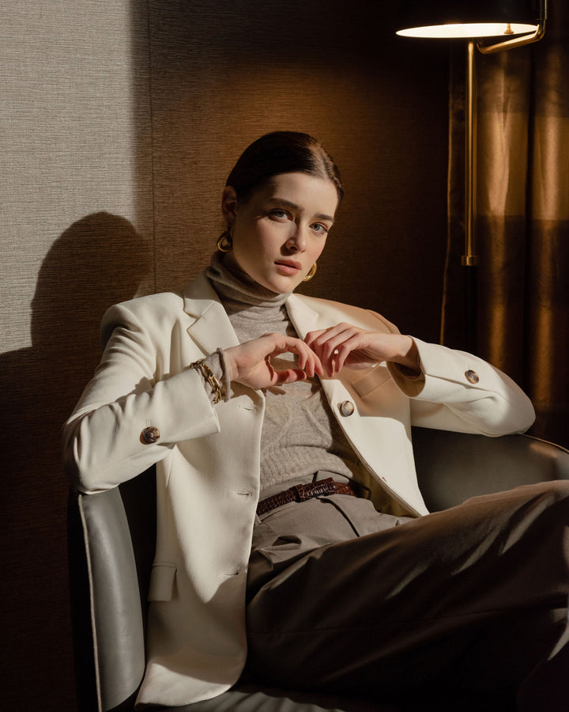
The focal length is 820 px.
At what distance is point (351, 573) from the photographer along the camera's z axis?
1239mm

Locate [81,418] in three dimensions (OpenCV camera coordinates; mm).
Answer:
(-330, 102, 1332)

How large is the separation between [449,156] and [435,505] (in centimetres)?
105

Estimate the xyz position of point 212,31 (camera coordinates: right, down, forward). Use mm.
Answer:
(-173, -777, 1966)

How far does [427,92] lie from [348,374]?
1.00 m

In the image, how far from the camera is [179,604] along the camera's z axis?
4.65ft

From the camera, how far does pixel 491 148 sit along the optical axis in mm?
2080

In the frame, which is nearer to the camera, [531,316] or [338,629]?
[338,629]

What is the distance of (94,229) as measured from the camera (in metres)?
1.87

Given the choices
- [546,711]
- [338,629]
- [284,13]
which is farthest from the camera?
[284,13]

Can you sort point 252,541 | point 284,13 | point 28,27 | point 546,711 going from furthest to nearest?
point 284,13
point 28,27
point 252,541
point 546,711

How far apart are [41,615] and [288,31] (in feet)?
5.08

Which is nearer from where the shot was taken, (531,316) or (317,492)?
(317,492)

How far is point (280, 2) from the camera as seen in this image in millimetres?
2053

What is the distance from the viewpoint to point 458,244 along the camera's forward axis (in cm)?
227

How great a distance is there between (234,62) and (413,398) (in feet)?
3.12

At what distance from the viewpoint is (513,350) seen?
6.95 ft

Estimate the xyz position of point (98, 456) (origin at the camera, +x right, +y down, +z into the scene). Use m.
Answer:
(-0.29, 0.16, 1.29)

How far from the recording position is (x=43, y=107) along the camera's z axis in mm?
1781

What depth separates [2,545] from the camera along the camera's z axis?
6.12 feet

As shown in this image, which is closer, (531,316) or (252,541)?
(252,541)

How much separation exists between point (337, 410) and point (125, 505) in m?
0.46

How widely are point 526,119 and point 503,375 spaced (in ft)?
2.34
